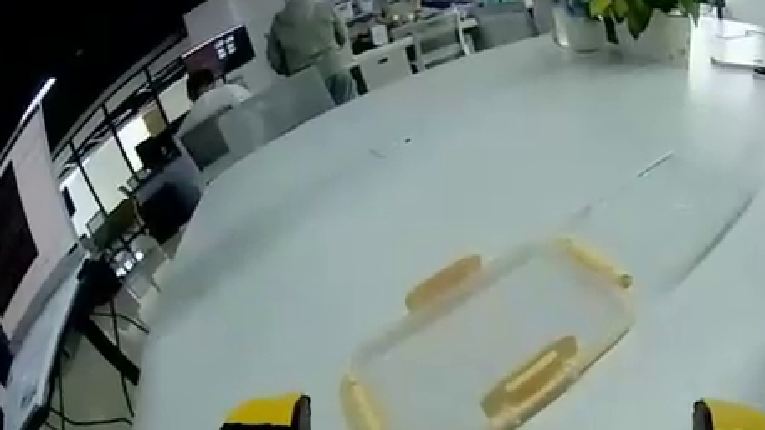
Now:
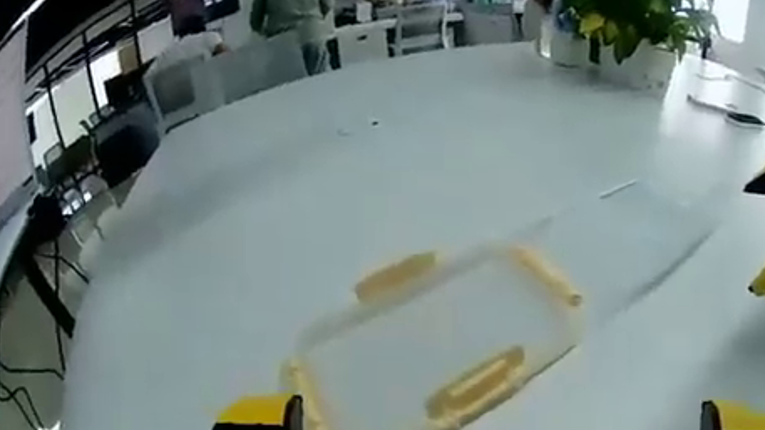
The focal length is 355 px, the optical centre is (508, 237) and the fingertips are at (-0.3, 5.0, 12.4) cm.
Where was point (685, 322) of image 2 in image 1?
[740, 289]
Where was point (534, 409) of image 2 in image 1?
[593, 396]
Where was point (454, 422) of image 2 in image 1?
[513, 418]
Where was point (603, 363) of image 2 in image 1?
[659, 342]
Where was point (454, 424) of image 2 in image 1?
[513, 420]
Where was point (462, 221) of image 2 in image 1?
[503, 221]
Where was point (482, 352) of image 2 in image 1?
[536, 346]
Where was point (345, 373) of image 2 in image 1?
[402, 383]
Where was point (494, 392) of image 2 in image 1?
[551, 384]
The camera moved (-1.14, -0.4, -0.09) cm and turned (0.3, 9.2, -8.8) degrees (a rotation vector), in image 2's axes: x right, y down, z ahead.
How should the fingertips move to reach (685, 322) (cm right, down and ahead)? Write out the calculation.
Match in image 1: (740, 289)
Lens distortion: too large to triangulate
Depth ≈ 23.5 cm
Right of the camera ≈ 13.2 cm
Down from the camera ≈ 6.3 cm
From the fingertips = (right, down, depth) - fingertips = (13.2, 6.3, 23.5) - (-0.3, 5.0, 12.4) = (13.5, 1.3, 11.1) cm
Would closing now pinch that exact spot? no
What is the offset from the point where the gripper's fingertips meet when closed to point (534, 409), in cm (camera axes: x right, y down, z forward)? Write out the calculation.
Match in image 1: (593, 396)
Lens distortion: too large to triangulate
Depth ≈ 18.7 cm
Right of the camera ≈ 1.5 cm
Down from the camera ≈ 9.9 cm
From the fingertips = (right, down, depth) - fingertips = (1.5, 9.9, 18.7) - (-0.3, 5.0, 12.4) = (1.8, 4.9, 6.3) cm
Would closing now pinch that exact spot? no
